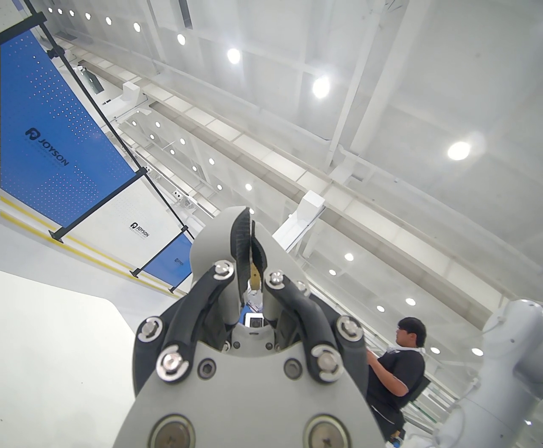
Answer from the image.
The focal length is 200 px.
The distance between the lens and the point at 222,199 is 761 centimeters.
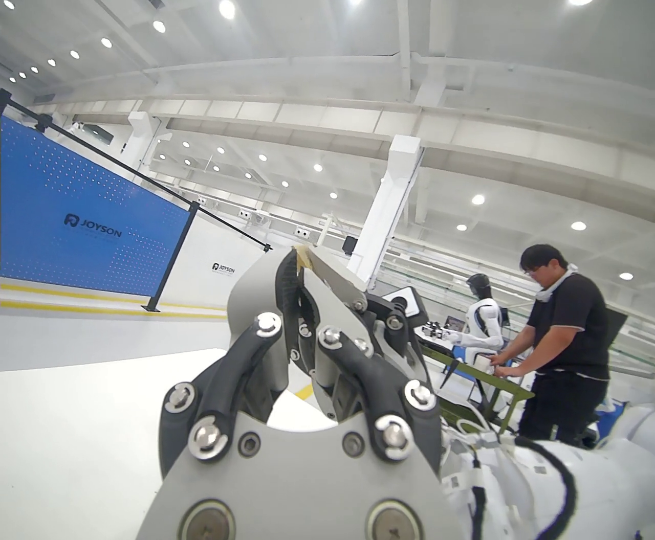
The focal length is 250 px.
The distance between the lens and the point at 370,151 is 513 centimeters.
